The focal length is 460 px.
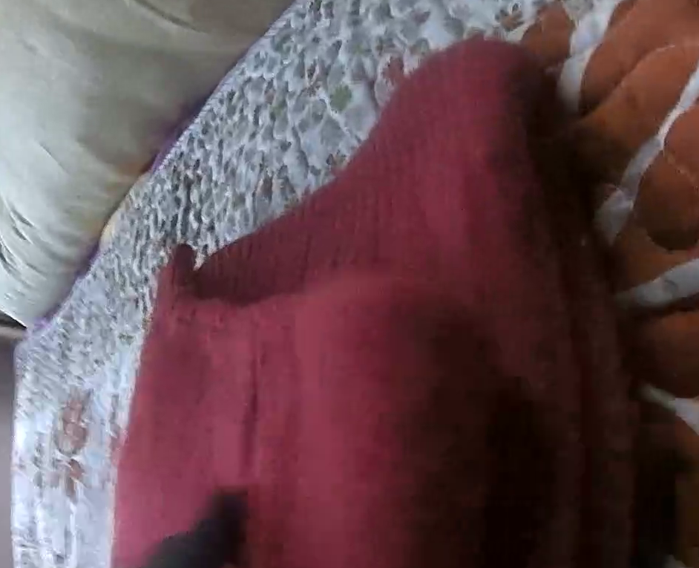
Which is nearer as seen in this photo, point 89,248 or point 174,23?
point 174,23

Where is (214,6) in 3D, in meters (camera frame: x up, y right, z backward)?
(0.226, -0.106, -0.305)

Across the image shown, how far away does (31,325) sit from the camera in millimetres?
834

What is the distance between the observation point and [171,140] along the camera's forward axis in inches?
17.83

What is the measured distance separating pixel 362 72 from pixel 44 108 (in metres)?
0.36

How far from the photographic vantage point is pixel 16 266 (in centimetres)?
63.5

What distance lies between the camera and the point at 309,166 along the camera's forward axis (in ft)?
0.84

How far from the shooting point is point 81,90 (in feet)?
1.16

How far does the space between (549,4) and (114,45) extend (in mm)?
339

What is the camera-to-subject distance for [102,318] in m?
0.52

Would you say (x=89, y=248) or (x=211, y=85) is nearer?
(x=211, y=85)

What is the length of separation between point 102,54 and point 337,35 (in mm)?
215

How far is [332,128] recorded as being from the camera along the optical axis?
246 millimetres

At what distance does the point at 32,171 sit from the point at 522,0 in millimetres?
556

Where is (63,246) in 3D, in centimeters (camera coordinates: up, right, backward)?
(7.6, -42.3, -58.7)

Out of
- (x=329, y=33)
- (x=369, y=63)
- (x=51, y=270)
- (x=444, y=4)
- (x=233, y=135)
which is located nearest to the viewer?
(x=444, y=4)

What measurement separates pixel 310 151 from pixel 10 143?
469 millimetres

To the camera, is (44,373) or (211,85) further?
(44,373)

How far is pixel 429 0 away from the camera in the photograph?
201 mm

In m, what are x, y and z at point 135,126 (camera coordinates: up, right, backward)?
(0.169, -0.215, -0.413)

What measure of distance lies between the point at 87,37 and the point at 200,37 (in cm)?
10.2

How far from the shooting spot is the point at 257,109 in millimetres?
328

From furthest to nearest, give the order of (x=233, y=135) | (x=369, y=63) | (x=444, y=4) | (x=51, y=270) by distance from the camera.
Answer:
(x=51, y=270) > (x=233, y=135) > (x=369, y=63) > (x=444, y=4)
